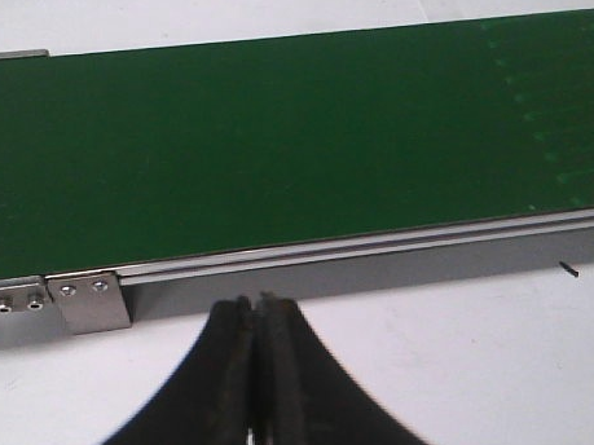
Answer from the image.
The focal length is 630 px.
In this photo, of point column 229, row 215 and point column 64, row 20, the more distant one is point column 64, row 20.
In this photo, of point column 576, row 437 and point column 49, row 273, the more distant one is point column 576, row 437.
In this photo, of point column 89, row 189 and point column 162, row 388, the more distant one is point column 89, row 189.
